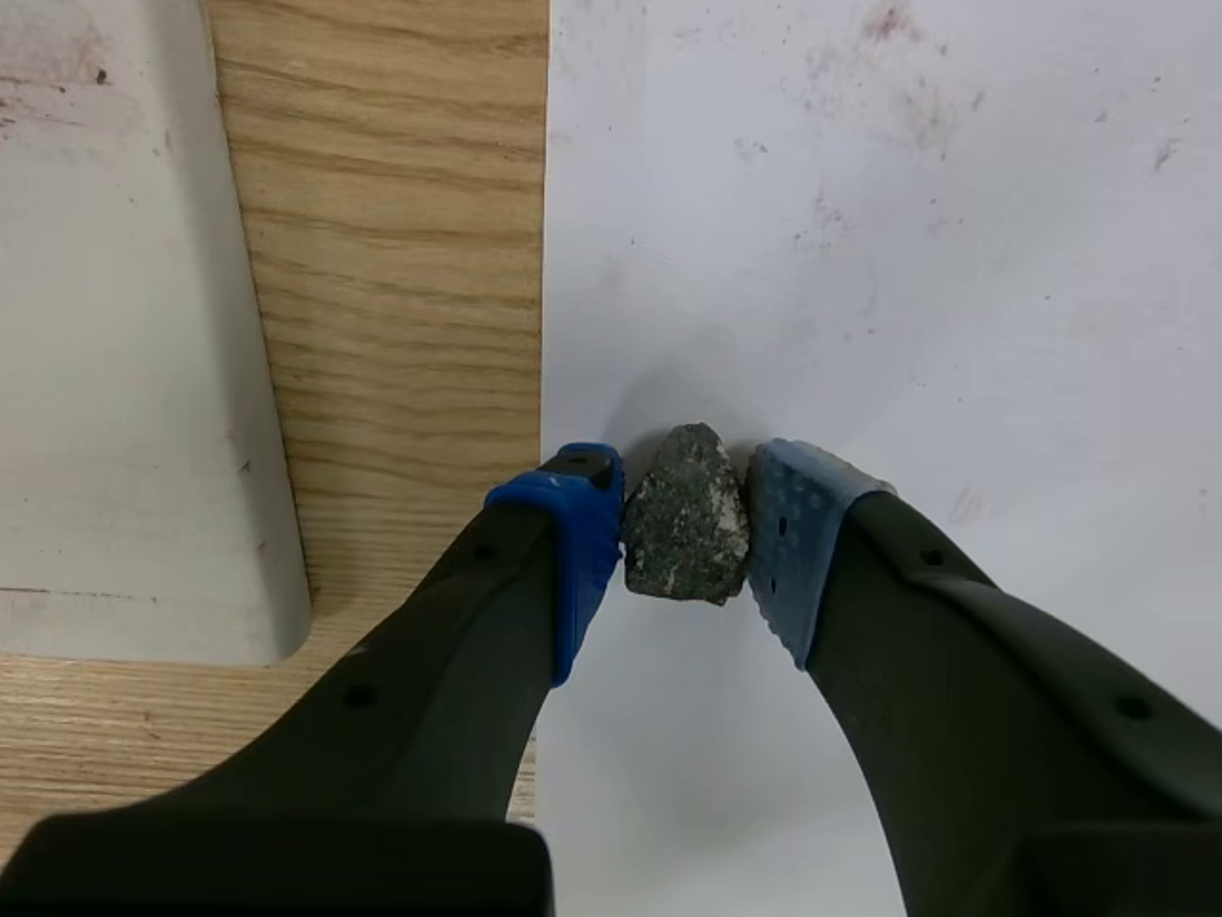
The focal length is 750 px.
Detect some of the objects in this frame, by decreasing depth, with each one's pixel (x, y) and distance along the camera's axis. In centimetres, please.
white plastic tray: [147, 505]; 11.2 cm
white paper sheet: [969, 256]; 10.4 cm

